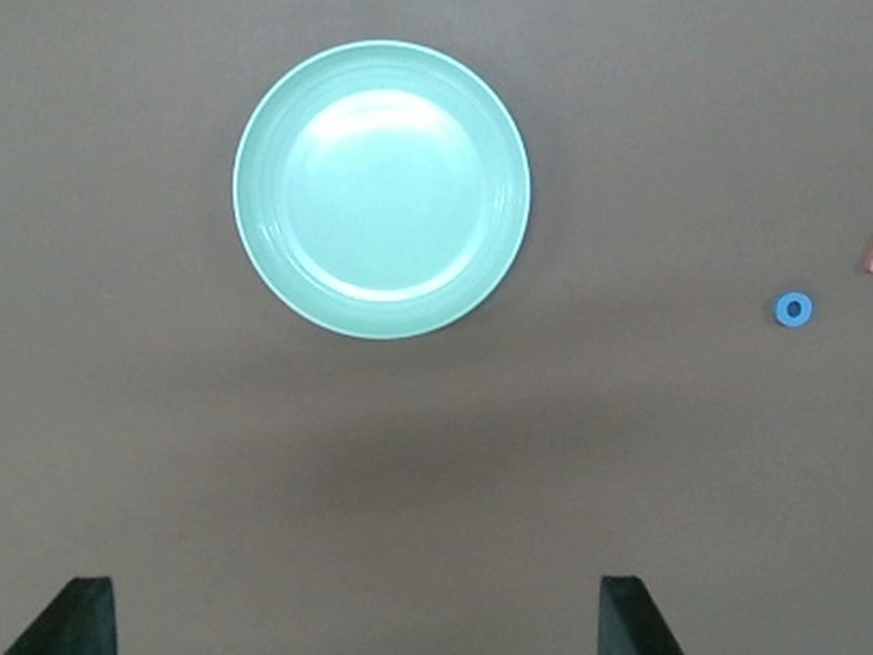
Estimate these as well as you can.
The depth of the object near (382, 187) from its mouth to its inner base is 1.7 centimetres.
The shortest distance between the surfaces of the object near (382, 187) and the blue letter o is 18.6 centimetres.
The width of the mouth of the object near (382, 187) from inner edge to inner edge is 18.4 centimetres.
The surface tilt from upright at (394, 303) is 65 deg.
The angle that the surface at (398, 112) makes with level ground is 3 deg.
